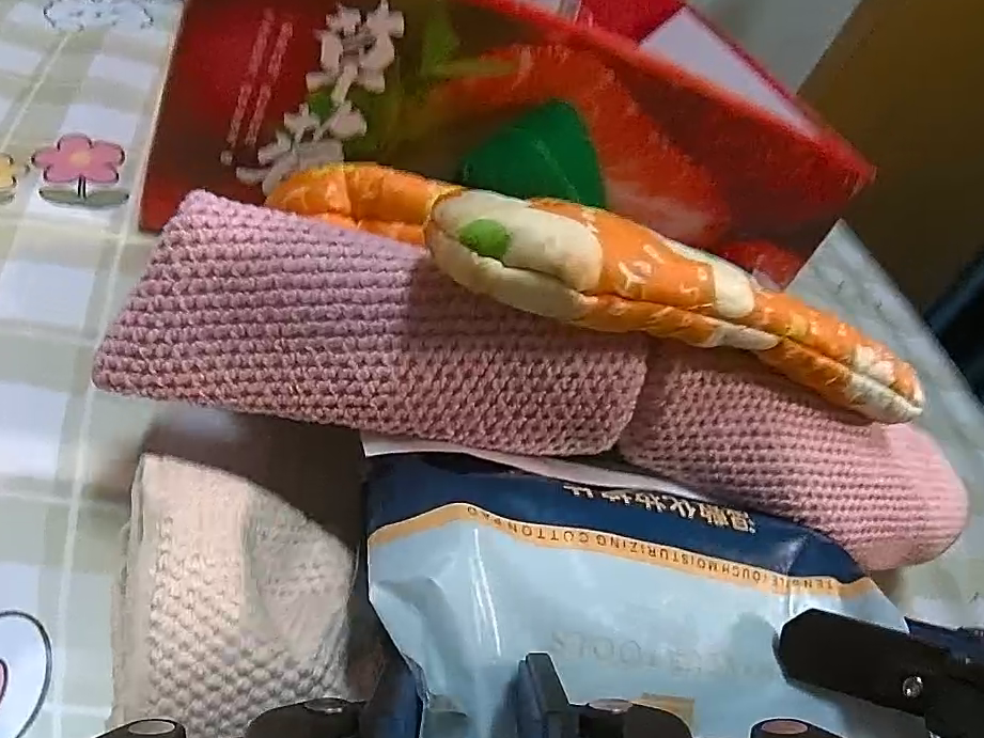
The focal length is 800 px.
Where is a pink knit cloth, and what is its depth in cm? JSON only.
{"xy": [255, 310], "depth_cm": 17.2}
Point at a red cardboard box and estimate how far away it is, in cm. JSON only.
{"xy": [362, 16], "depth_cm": 23.4}
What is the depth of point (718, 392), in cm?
20.7
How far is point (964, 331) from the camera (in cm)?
86.0
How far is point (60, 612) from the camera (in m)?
0.19
